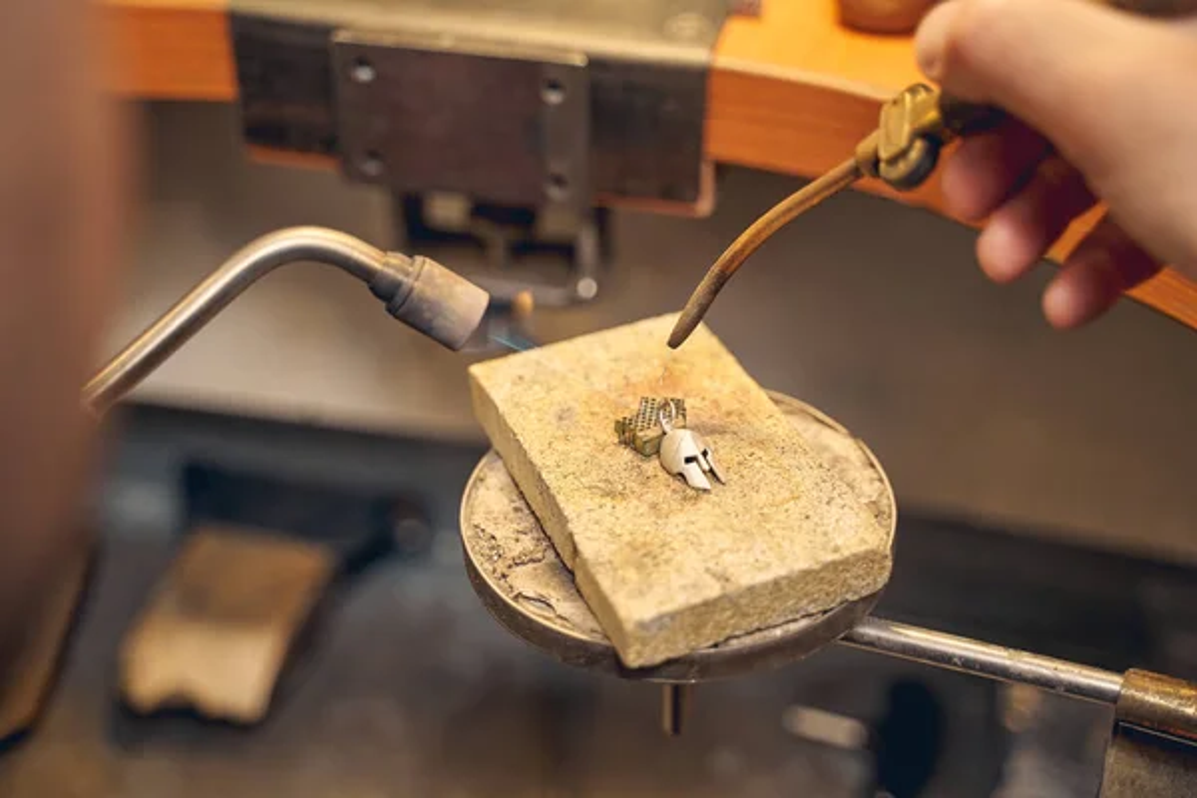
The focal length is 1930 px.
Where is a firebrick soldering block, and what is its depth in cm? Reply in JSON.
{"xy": [659, 519], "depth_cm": 46.2}
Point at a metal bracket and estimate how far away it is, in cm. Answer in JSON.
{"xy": [463, 118], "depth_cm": 62.2}
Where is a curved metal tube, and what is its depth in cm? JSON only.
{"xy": [280, 248], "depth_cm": 49.7}
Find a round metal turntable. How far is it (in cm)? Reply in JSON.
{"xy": [569, 619], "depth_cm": 46.0}
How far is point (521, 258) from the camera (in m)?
0.737
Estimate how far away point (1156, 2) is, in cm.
42.0
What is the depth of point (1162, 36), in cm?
41.9
